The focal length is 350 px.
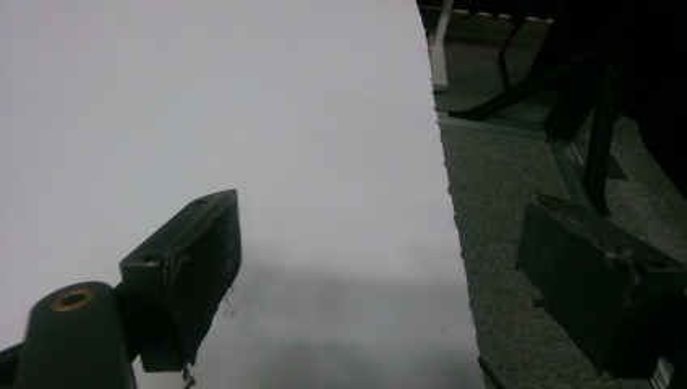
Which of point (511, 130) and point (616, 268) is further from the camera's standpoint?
point (511, 130)

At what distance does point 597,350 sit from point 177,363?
8.1 centimetres

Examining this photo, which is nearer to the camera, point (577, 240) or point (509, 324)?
point (577, 240)

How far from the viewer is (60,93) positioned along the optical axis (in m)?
0.205

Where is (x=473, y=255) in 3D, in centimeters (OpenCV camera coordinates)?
(34.6, 16.2, 92.8)

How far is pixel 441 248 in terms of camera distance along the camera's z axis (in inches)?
5.84

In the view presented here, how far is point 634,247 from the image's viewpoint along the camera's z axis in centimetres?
6.5

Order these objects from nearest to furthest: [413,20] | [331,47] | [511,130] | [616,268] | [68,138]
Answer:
[616,268], [68,138], [331,47], [413,20], [511,130]

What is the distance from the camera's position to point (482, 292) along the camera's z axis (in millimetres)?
855

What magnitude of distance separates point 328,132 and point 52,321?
0.515 ft

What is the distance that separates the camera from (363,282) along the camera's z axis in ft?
0.442

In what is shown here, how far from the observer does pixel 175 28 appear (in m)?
0.273

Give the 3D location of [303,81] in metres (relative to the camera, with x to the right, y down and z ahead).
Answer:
(-0.026, -0.074, 0.232)

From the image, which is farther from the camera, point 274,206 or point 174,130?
point 174,130

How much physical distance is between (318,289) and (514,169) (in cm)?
119.4

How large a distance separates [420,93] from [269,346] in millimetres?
180

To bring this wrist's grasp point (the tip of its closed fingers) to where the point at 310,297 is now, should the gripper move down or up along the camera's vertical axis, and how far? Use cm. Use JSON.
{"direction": "down", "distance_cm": 3.1}

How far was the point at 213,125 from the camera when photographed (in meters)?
0.194

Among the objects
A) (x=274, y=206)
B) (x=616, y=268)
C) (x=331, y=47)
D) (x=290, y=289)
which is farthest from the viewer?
(x=331, y=47)

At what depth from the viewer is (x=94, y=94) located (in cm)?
20.7

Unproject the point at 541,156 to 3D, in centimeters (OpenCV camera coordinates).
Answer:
(69.4, -13.1, 122.2)

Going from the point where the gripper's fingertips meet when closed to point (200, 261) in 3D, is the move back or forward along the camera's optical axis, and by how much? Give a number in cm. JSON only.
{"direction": "back", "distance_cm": 3.9}

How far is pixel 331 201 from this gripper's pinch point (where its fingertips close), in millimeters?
52

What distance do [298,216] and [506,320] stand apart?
32.23 inches

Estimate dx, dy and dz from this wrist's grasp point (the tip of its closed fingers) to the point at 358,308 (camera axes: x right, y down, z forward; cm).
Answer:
(-0.3, 3.5, 1.5)

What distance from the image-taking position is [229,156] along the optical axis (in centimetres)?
17.8

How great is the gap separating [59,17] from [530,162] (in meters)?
1.262
